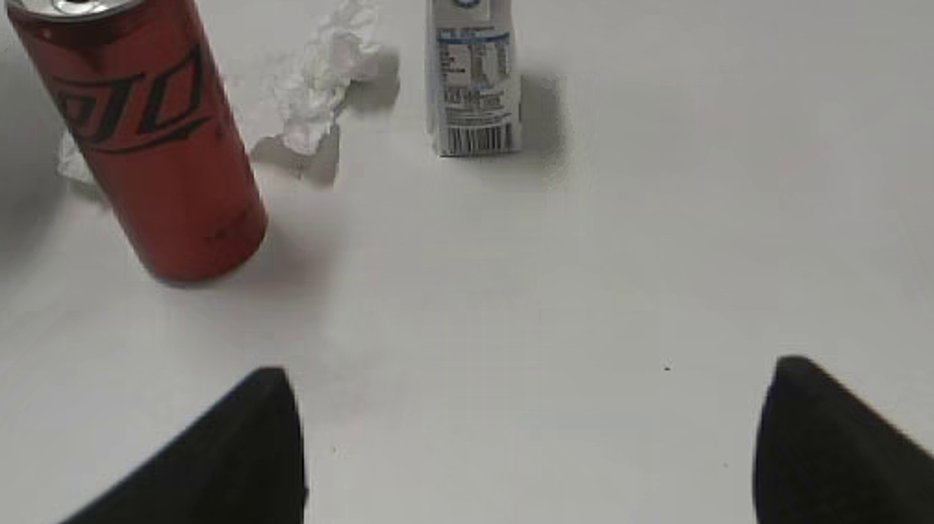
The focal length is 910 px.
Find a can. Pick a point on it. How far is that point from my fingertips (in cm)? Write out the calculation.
Where the fingertips would meet: pixel (536, 438), depth ≈ 12.1 cm
Can: pixel (102, 13), depth ≈ 27.6 cm
Ahead = object depth − fingertip depth = 27.6 − 12.1 = 15.5 cm
Right of the fingertips ≈ -13.2 cm
Down from the fingertips ≈ -9.6 cm
Straight-line distance = √(ahead² + right² + down²) = √(15.5² + (-13.2)² + (-9.6)²) = 22.5 cm
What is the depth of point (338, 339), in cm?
36.6
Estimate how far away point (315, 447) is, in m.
0.336
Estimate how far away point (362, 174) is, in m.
0.422
